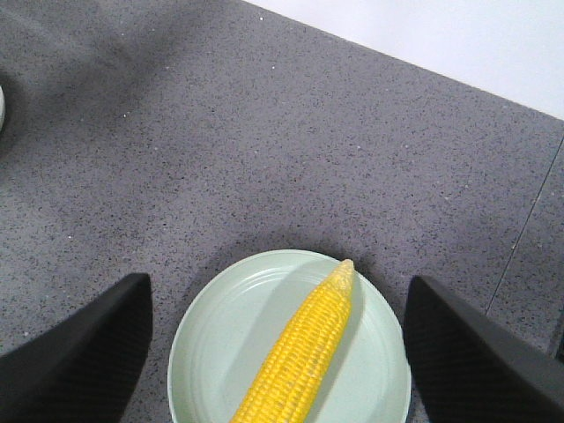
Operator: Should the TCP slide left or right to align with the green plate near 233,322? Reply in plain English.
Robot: To center on the green plate near 233,322, the arm must translate left.
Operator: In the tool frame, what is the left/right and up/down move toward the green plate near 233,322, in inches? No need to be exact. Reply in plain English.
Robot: To line the gripper up with the green plate near 233,322 in its own frame, it should move 2 inches left and 7 inches down.
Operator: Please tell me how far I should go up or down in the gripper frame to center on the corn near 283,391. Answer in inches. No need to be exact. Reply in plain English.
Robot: In gripper coordinates, the vertical correction needed to align with the corn near 283,391 is 7 inches down.
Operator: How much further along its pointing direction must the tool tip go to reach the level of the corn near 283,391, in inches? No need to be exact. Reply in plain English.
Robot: The approach-axis offset between the TCP and the corn near 283,391 is 6 inches.
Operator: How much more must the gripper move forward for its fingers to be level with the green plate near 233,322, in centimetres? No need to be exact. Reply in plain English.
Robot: Ignoring sideways offset, the green plate near 233,322 is ahead of the fingertips along the gripper's axis by 22 centimetres.
